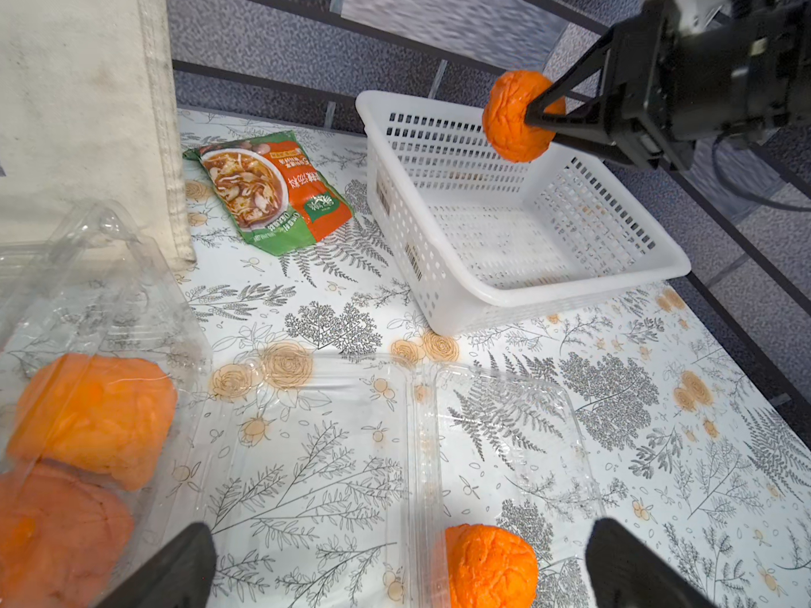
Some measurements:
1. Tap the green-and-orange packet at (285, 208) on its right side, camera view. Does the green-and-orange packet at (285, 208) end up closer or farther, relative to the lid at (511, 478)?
farther
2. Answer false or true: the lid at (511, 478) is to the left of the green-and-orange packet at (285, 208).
false
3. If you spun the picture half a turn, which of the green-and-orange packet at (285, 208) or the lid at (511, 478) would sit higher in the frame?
the lid
